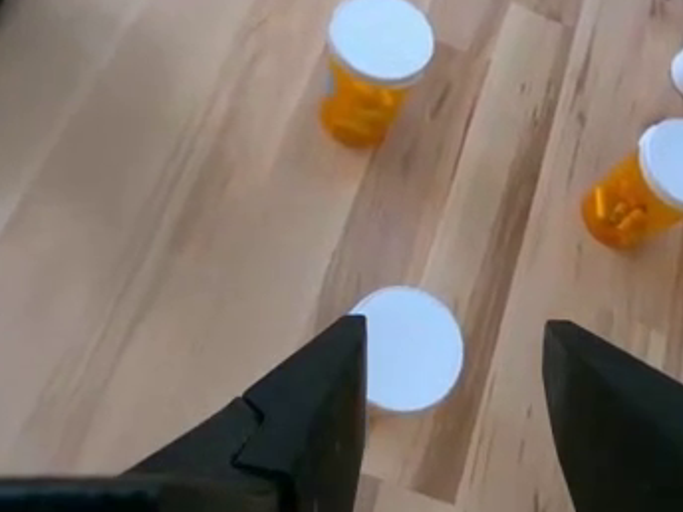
- Euclidean pixel (x=485, y=153)–pixel (x=409, y=106) (cm): 4.7
- pixel (x=38, y=215) to pixel (x=471, y=239) straight line (cm): 19.8
- 3D dist pixel (x=136, y=233) to pixel (x=388, y=268) (cm): 11.5
- pixel (x=485, y=153) distance from viewpoint (cm): 33.6
- estimated depth of pixel (x=409, y=106) (cm): 33.9
- pixel (x=38, y=215) depth estimate (cm): 29.1
